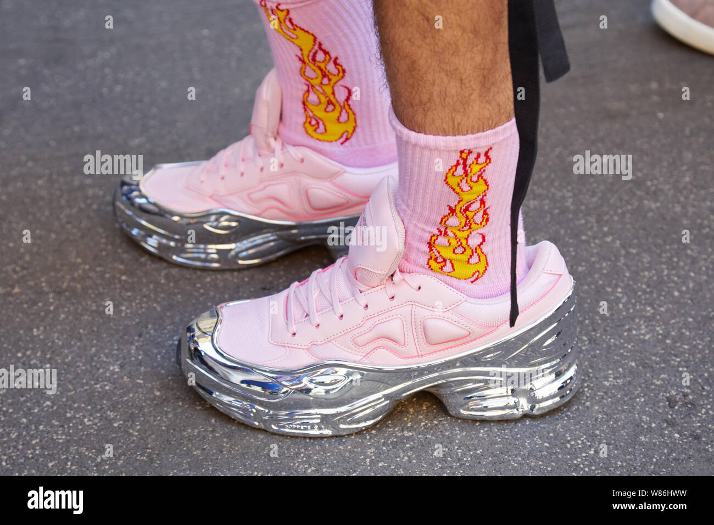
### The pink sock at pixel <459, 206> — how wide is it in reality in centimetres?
about 8 cm

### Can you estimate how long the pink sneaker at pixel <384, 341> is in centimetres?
about 32 cm

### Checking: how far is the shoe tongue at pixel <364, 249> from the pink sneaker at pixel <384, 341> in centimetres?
about 8 cm

